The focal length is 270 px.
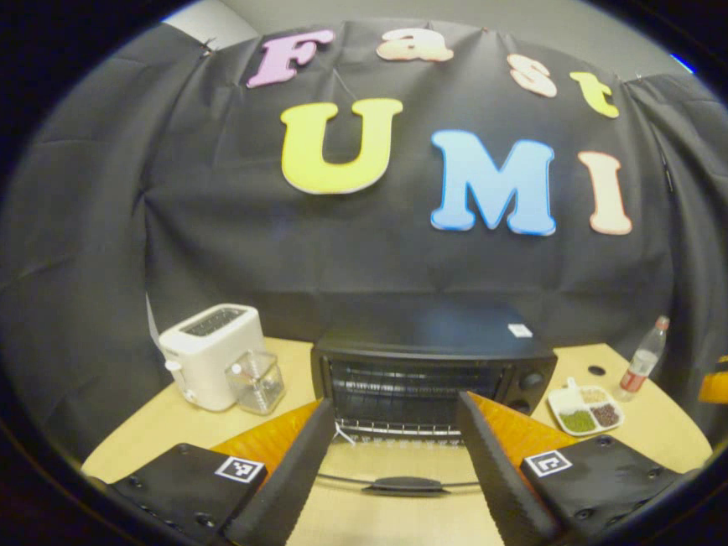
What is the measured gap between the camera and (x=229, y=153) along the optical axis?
65.1 centimetres

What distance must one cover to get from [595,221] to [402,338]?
0.711 metres

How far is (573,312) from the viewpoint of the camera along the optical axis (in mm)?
613

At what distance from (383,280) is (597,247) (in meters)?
0.652

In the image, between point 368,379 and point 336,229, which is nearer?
point 368,379

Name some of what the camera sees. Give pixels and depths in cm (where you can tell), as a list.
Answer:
- electric oven (433,367)
- bench (143,430)
- oven door (399,483)
- white toaster (212,355): 39.8 cm
- clear jar (257,382)

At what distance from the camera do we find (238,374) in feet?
1.296

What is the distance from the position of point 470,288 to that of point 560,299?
28.9 centimetres

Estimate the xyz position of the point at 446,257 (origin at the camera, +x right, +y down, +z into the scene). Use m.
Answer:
(0.208, -0.047, 0.653)

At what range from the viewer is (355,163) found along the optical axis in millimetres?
634

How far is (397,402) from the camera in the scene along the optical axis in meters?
0.437

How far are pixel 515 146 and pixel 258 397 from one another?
89.8 centimetres

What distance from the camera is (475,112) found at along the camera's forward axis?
0.568 m

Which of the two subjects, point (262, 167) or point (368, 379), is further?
point (262, 167)

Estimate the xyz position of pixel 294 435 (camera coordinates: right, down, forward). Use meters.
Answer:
(-0.034, 0.083, 0.098)

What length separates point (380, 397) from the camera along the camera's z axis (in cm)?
45.1

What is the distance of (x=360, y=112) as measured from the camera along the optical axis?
0.605 metres

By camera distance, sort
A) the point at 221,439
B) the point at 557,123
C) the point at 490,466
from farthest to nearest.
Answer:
the point at 557,123 > the point at 221,439 > the point at 490,466
